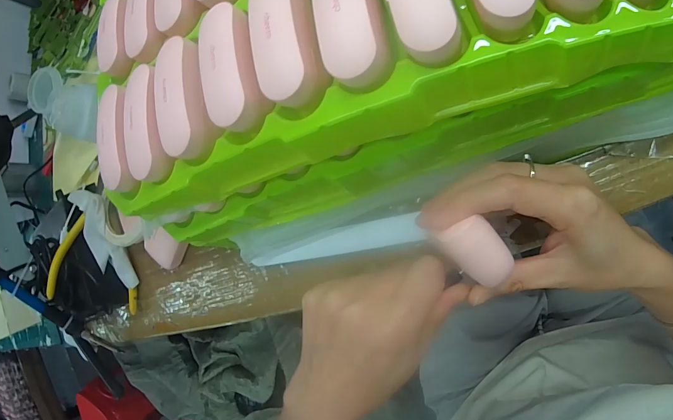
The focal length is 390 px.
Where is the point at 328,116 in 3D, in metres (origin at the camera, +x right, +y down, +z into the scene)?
(-0.004, -0.037, 0.153)

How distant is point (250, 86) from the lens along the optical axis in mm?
157

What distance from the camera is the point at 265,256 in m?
0.283

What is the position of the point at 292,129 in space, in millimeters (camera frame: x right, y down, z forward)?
(-19, -33, 159)

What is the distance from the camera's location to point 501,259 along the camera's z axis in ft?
0.544

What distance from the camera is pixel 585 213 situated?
0.151 meters

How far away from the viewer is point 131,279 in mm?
359

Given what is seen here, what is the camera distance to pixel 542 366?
0.330 metres

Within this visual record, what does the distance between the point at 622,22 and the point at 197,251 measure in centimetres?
34.3

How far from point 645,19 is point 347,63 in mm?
119

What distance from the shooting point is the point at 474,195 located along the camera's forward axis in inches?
6.35

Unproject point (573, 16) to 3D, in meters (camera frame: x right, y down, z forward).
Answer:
(0.087, -0.074, 0.113)

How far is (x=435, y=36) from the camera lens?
12.3 cm

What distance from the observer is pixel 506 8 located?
11.2 centimetres
